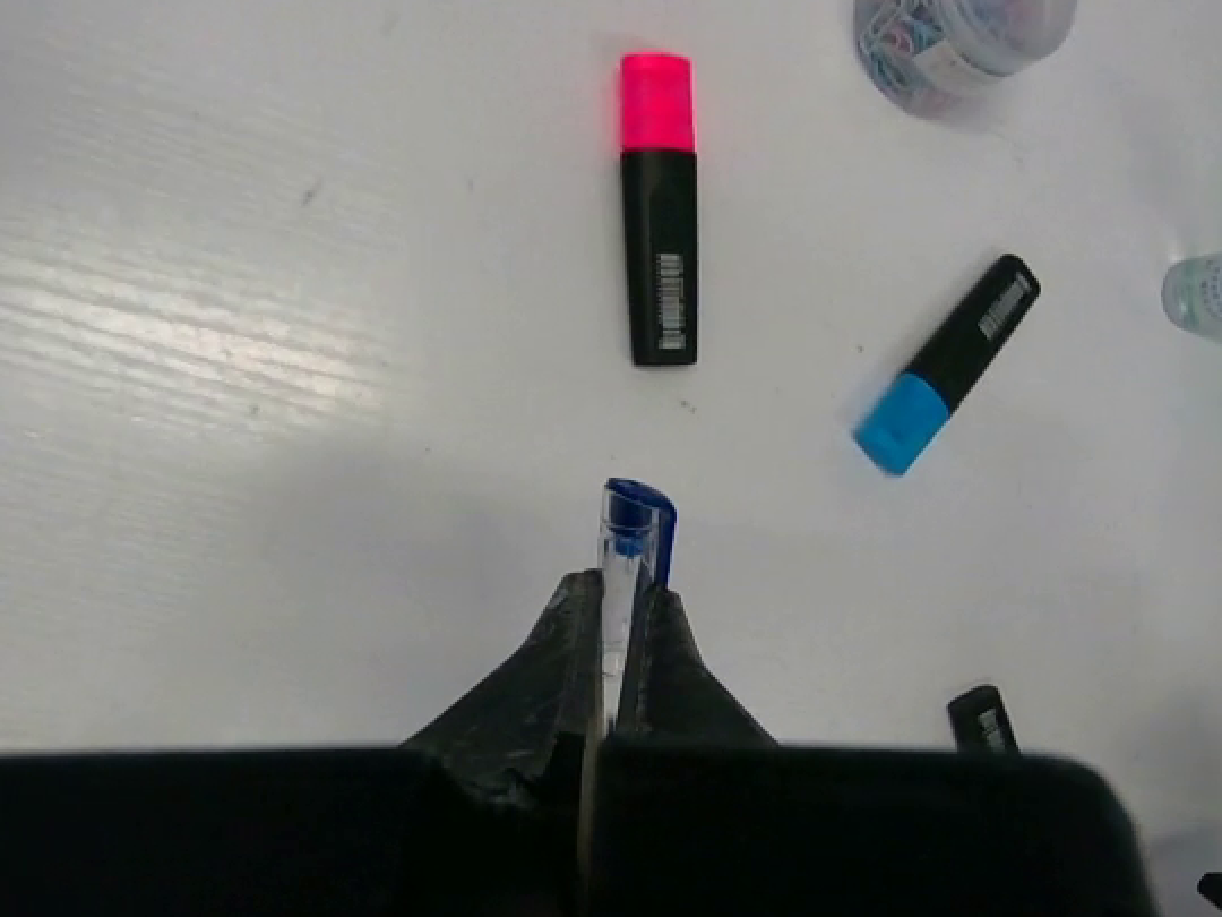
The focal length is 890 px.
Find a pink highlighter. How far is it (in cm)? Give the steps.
Location: (659, 236)
Opposite edges: (655, 52), (662, 365)
Span in pixels = sqrt((662 - 655)^2 + (365 - 52)^2) = 313 px
Physical span: about 10.4 cm
Distance from the camera = focal length * physical span / span in pixels = 890 * 10.4 / 313 = 29.6 cm
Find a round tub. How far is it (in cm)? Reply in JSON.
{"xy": [967, 10], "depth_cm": 29.8}
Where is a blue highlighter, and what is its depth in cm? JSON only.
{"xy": [949, 365], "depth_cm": 34.8}
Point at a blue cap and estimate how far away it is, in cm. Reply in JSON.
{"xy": [627, 519], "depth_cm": 13.8}
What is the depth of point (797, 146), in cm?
33.5
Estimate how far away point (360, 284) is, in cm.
28.2
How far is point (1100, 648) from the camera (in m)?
0.406
